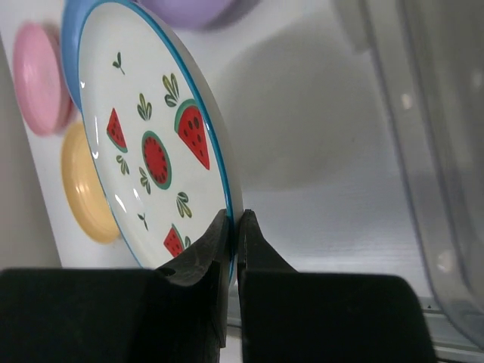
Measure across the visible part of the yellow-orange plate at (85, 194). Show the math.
True span ≈ 19.2 cm
Edges: (66, 135), (102, 242)
Apparent span = √((102 - 66)² + (242 - 135)²) = 113 px
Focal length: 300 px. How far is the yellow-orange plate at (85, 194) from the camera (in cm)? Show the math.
Depth = focal length × true span / apparent span = 300 × 19.2 / 113 = 51.0 cm
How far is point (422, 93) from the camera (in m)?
0.212
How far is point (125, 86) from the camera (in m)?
0.200
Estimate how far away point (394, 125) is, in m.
0.226
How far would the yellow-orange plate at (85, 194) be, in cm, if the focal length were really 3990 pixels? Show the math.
Depth = focal length × true span / apparent span = 3990 × 19.2 / 113 = 677.9 cm
